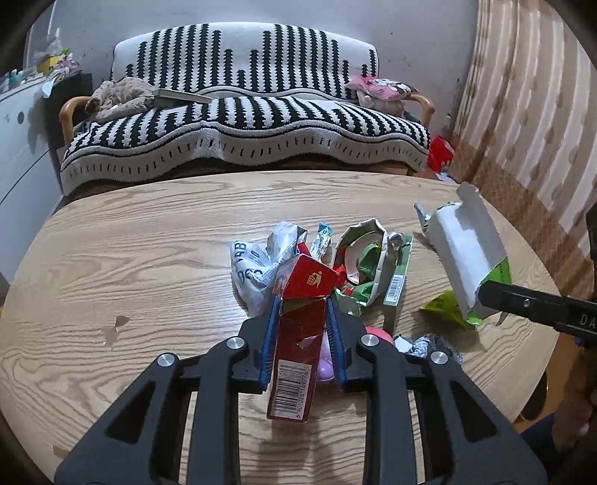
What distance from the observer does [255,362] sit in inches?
2.89

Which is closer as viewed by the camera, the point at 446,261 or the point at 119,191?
the point at 446,261

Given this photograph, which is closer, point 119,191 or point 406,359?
point 406,359

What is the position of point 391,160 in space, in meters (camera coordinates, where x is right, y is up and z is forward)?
(0.409, 0.361, 0.925)

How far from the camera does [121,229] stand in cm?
26.5

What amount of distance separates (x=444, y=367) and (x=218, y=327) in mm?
191

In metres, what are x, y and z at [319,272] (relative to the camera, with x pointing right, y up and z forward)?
(0.010, -0.015, 0.113)

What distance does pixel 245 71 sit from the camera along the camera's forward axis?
92.1cm

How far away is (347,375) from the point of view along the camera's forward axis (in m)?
0.066

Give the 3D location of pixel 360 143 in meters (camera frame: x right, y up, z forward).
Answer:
(0.240, 0.385, 0.819)

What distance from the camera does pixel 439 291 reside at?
0.860 ft

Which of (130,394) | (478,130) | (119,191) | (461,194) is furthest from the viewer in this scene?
(478,130)

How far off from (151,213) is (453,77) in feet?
8.312

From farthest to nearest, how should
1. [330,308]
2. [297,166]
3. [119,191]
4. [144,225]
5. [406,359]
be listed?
[297,166] → [119,191] → [144,225] → [330,308] → [406,359]

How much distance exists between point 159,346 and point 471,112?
2489 mm

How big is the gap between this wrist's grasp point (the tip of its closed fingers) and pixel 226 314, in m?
0.112

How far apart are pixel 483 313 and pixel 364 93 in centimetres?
128.6

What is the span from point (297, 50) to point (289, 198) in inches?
45.02

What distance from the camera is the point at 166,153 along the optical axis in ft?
2.008

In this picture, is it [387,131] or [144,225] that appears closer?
[144,225]

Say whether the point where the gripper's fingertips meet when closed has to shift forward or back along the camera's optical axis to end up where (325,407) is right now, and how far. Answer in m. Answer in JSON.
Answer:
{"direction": "forward", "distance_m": 0.024}

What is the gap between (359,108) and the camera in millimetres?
926

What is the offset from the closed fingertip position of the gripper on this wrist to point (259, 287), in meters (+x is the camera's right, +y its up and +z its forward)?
(-0.035, -0.006, 0.070)

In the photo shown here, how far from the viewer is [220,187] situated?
1.194ft

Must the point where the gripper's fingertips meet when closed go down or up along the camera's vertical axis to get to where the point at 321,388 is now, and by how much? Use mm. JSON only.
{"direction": "down", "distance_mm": 91}

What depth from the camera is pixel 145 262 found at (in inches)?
9.22

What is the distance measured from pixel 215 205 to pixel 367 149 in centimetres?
73.3
